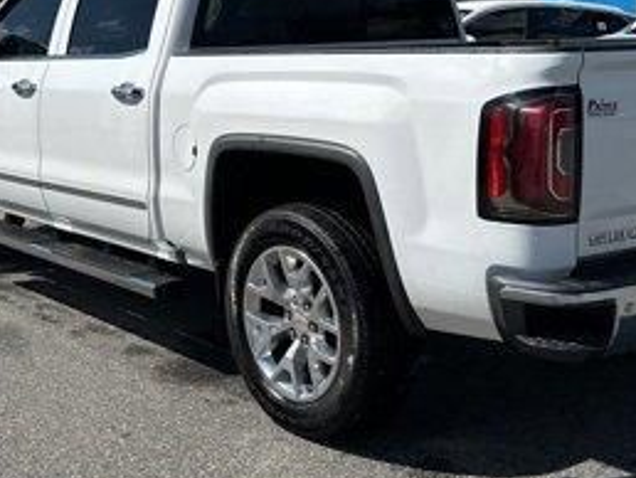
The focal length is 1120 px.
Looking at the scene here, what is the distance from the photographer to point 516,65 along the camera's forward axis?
349cm

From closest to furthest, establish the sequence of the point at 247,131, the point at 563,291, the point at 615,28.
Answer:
the point at 563,291 < the point at 247,131 < the point at 615,28

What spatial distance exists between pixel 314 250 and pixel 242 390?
113cm

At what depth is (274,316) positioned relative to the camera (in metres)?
4.53

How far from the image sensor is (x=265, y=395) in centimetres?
458

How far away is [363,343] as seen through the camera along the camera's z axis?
4115 mm

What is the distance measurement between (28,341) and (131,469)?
1.76 m

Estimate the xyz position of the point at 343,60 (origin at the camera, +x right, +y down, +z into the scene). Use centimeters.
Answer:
(9, -64, 403)

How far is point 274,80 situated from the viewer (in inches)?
169

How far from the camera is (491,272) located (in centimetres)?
365

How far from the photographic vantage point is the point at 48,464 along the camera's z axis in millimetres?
4222

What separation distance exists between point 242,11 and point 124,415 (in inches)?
74.2

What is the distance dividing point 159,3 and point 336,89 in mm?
1424

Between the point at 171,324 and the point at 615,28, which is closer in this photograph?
the point at 171,324

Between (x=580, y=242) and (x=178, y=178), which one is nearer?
(x=580, y=242)

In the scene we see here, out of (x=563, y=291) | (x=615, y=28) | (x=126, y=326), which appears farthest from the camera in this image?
(x=615, y=28)

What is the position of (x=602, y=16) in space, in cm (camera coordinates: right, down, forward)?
(325, -258, 1315)

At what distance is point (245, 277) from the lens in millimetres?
4570

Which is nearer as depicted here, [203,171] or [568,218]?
[568,218]

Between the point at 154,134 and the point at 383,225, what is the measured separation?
1441mm

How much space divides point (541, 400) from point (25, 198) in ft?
9.50

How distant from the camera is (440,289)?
12.5 ft

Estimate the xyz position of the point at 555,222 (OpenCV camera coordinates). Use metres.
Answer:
(0.73, -0.06, 3.59)
